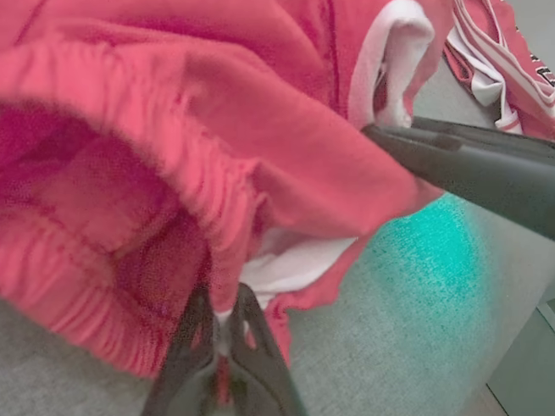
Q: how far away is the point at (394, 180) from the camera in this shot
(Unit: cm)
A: approximately 13 cm
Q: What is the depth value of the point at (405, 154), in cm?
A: approximately 15 cm
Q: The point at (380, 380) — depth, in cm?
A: approximately 17 cm
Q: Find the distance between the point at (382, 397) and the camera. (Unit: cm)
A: approximately 17 cm
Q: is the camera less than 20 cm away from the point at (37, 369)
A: yes
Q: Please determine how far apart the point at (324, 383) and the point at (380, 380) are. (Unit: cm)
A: approximately 3 cm
